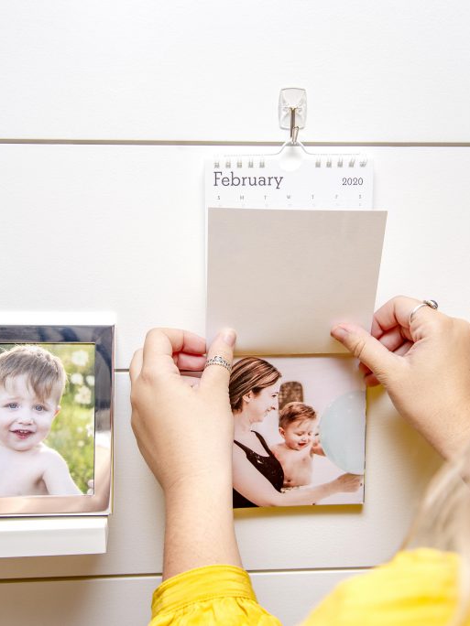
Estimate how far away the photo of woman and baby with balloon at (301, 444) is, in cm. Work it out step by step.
Opposite edges: (260, 357), (260, 507)
Real span ≈ 14.3 cm
Span in the image = 507 - 357 = 150 px
Focal length ≈ 600 px
Depth = focal length × real span / span in the image = 600 × 14.3 / 150 = 57.2 cm
